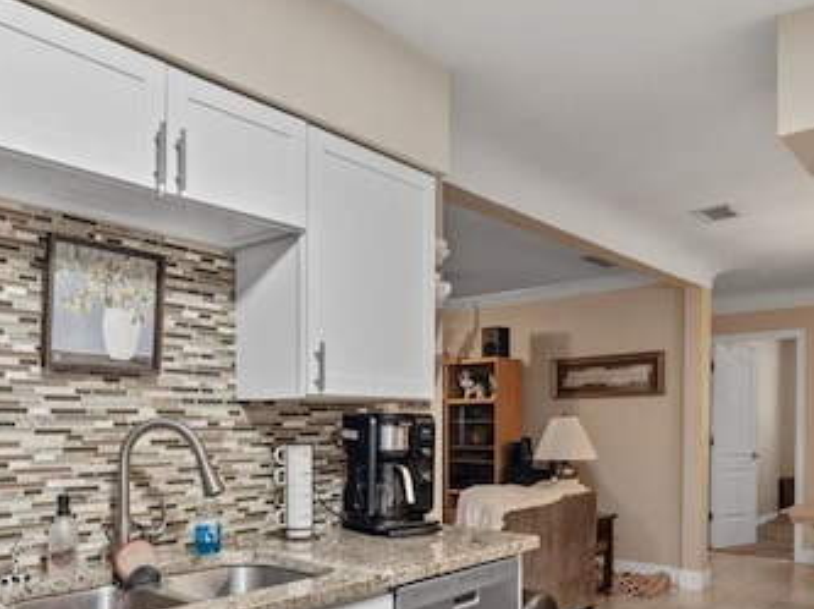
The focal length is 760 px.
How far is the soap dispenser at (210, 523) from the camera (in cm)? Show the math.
Edges: (208, 496), (208, 557)
Actual span ≈ 17.0 cm
Span in pixels = 557 − 496 = 61 px
Distance from the camera = focal length × actual span / span in pixels = 760 × 17.0 / 61 = 211.8 cm
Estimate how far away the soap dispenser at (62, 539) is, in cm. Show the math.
Edges: (62, 492), (62, 576)
Actual span ≈ 20.2 cm
Span in pixels = 576 − 492 = 84 px
Distance from the camera = focal length × actual span / span in pixels = 760 × 20.2 / 84 = 182.8 cm
